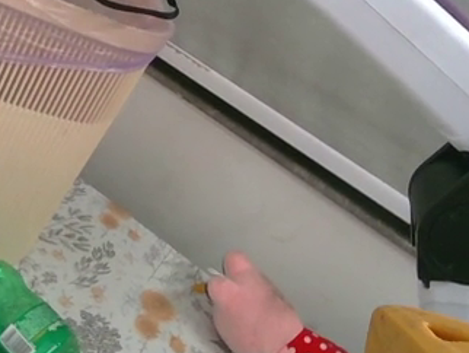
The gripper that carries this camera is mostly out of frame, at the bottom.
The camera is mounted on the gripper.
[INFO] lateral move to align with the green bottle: left 114 millimetres
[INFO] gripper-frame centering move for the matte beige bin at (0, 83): left 136 millimetres; down 98 millimetres
